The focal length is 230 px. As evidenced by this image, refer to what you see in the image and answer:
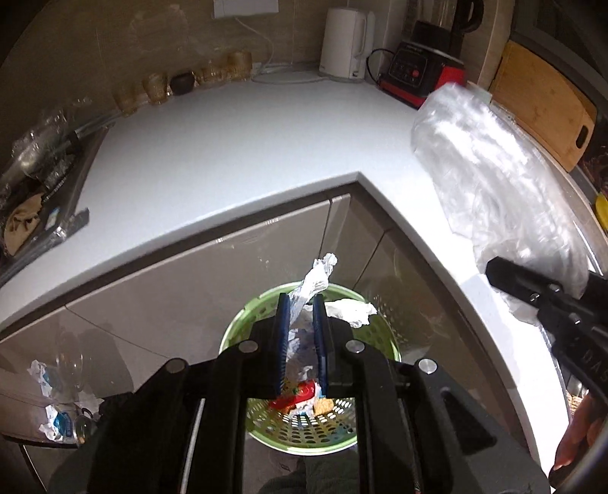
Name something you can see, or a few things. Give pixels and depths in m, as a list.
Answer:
- white L-shaped counter (243, 152): 0.306 m

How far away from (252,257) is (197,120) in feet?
0.97

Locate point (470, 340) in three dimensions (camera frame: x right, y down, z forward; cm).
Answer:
(19.6, 10.7, 20.1)

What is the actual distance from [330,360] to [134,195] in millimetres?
313

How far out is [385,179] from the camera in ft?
0.94

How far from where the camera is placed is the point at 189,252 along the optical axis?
274mm

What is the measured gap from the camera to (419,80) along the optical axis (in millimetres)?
429

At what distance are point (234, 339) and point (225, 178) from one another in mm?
226

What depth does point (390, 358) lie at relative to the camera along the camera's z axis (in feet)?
1.01

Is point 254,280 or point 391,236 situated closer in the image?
point 391,236

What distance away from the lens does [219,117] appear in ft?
1.25

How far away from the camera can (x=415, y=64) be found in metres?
0.41

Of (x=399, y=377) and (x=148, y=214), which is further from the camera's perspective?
(x=148, y=214)

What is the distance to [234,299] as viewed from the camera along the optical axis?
425 mm

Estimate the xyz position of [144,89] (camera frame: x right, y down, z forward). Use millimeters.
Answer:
(-426, -433, 424)

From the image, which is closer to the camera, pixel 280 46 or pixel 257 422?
pixel 257 422

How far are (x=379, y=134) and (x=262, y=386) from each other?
0.41 meters

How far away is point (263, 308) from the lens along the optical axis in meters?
0.36
